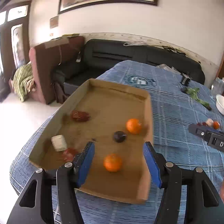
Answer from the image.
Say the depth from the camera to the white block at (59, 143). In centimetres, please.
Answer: 16.6 cm
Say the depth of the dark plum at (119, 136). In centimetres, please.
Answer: 20.8 cm
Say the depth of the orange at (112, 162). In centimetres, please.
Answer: 16.0 cm
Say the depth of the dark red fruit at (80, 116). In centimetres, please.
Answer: 22.9 cm
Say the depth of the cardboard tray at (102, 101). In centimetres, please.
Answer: 30.4 cm
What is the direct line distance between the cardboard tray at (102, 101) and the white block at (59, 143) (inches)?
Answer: 6.9 in
